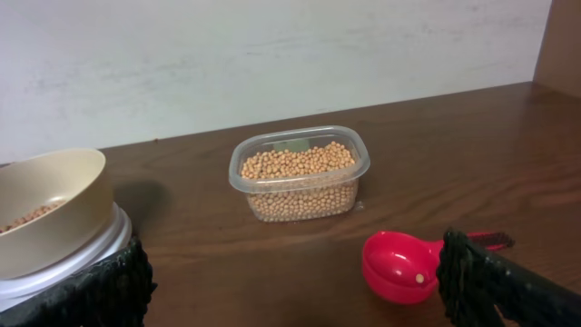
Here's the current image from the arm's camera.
Along the approach axis, how far is the scoop seen at (400, 263) ahead of the jaws (centimetres)? Tell me briefly.

It's 14.0 cm.

How much more must the gripper move forward for its fingers to be level with the bowl seen at (64, 175) (centimetres)? Tell me briefly.

About 25.7 cm along the axis.

Relative to the TCP, is the scoop seen at (400, 263) off to the right? Reply YES or NO.

YES

The bowl seen at (64, 175), relative to the gripper: left side or right side? Tell me briefly.

Easy: left.

